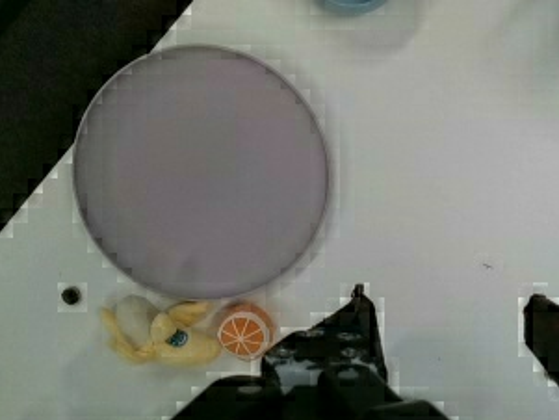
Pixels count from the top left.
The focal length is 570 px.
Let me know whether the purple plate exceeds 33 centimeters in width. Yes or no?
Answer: no
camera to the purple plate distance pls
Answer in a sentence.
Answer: The purple plate has a depth from the camera of 53.0 centimeters.
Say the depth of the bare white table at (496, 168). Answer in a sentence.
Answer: The distance between the lens and the bare white table is 56.5 centimeters.
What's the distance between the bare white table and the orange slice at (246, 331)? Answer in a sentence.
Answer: Between the bare white table and the orange slice, the distance is 28.9 centimeters.
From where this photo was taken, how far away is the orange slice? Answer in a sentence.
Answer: The distance from the camera to the orange slice is 53.5 centimeters.
